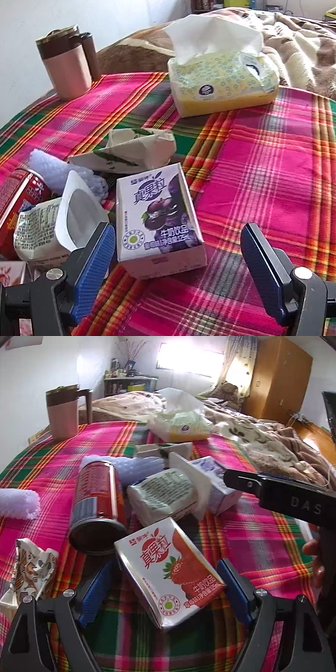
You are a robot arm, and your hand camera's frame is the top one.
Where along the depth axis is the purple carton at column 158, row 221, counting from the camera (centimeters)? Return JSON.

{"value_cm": 13.8}

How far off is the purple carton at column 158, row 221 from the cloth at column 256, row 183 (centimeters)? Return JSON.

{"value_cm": 10.1}

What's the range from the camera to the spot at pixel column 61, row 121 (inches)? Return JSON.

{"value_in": 13.2}

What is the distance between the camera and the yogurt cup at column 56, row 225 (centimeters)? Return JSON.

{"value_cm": 11.9}

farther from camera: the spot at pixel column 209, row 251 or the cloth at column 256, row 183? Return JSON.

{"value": "cloth at column 256, row 183"}

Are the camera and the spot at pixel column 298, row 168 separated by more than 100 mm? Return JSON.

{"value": true}

